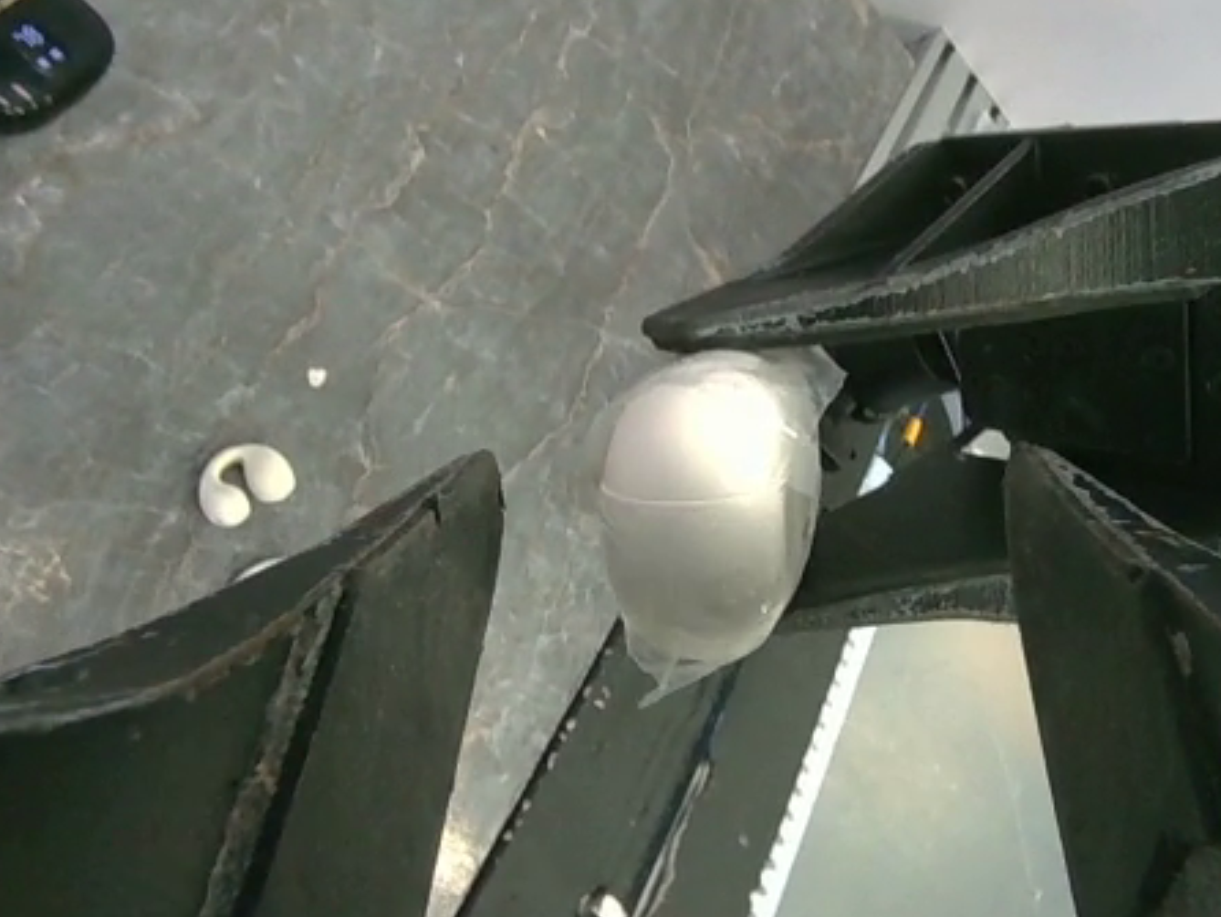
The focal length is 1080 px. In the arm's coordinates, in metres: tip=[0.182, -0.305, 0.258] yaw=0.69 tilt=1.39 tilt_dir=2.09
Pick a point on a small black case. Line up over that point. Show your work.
Small black case: pixel (1, 45)
Going straight down, the gripper lands at: (751, 464)
Error right in the image ~ -0.091 m
Error up in the image ~ 0.160 m
Image right, in the arm's axes = (cos(yaw), sin(yaw)) = (cos(0.69), sin(0.69)) = (0.771, 0.637)
Image up, in the arm's axes = (-sin(yaw), cos(yaw)) = (-0.637, 0.771)
Move = error right * image right + error up * image up = -0.091 * (0.771, 0.637) + 0.160 * (-0.637, 0.771) = (-0.172, 0.065) m
New position = tip + move = (0.182, -0.305) + (-0.172, 0.065) = (0.010, -0.240) m
Distance to move = sqrt((-0.172)**2 + 0.065**2) = 0.184 m
Lined up to begin with (within 0.02 m)? 0.184 >= 0.02, so no
